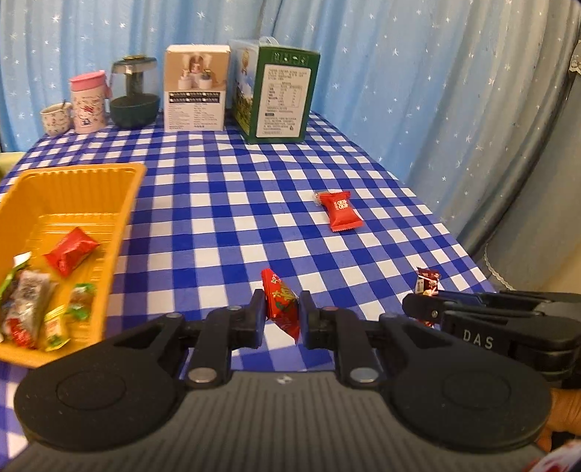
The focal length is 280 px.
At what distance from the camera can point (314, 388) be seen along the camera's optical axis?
0.186 ft

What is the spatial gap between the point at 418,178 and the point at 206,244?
3.313 ft

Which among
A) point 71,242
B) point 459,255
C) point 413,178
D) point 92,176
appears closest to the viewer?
point 71,242

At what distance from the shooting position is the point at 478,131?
84.3 cm

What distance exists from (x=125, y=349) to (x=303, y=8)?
0.85 meters

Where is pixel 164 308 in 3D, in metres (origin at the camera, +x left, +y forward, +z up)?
(0.127, 0.253, -0.074)

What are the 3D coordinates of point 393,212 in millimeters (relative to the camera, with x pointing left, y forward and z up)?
(-179, 456, 40)

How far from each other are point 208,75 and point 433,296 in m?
0.55

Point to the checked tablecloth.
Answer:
(217, 216)

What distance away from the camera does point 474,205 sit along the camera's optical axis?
1046 mm

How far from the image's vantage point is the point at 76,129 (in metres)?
0.48

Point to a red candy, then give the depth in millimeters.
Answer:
(280,306), 138 millimeters

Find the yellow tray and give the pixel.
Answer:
(117,216)

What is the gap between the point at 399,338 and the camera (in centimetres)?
7.8

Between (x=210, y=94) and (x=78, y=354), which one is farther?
(x=210, y=94)

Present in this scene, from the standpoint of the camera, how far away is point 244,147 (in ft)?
1.73

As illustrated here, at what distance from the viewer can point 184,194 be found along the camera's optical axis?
385mm

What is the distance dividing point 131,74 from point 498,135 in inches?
49.50

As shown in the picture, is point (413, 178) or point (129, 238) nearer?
point (129, 238)

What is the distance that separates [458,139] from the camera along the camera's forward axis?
882 millimetres
